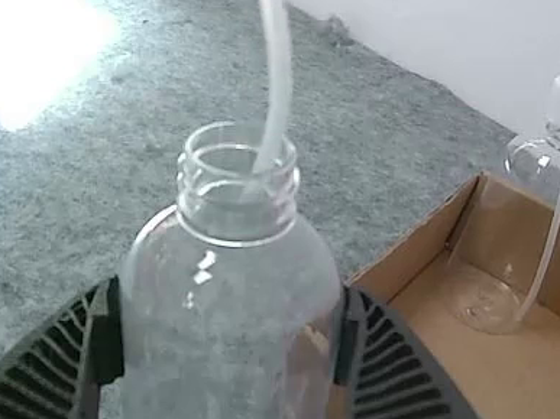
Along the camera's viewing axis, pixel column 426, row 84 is 0.568 metres out.
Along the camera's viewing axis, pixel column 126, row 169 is 0.369 metres out.
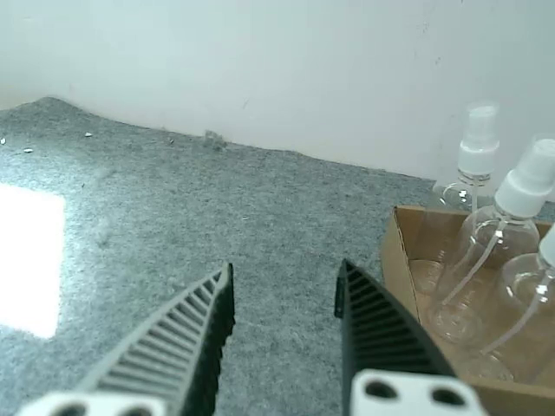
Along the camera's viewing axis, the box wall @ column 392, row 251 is 0.305 metres out.
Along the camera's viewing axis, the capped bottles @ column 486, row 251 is 0.236 metres out.
